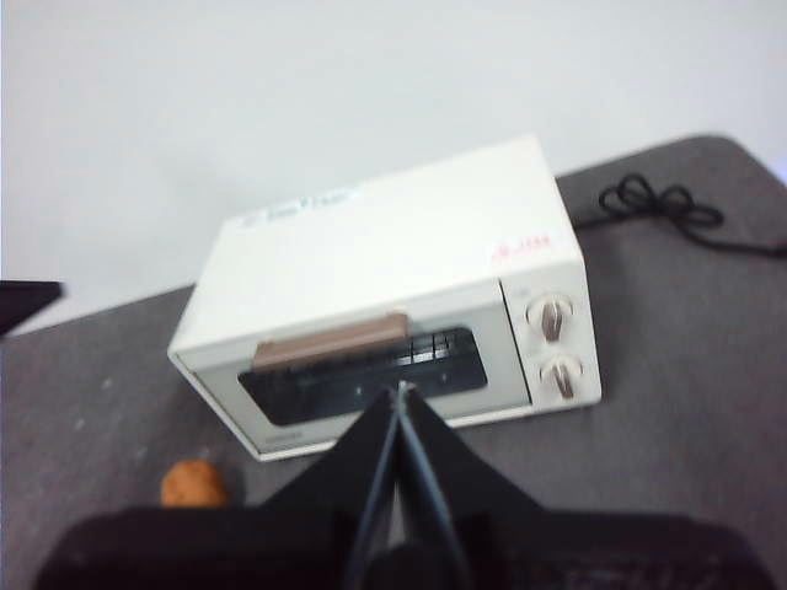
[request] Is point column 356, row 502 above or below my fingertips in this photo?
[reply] below
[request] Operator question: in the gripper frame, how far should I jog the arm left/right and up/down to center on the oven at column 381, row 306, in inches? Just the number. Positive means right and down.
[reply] -0.6, 3.9
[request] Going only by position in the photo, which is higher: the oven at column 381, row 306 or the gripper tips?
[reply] the oven at column 381, row 306
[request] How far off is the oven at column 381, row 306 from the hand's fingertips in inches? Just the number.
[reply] 12.3
